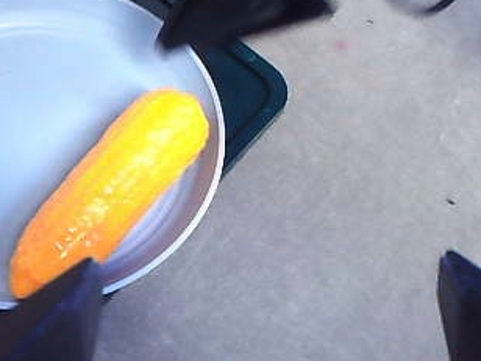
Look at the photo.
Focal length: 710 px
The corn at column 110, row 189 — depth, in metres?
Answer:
Around 0.357 m.
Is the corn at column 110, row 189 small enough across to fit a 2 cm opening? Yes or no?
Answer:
no
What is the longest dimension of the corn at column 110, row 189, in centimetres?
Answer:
Around 13.5 cm long.
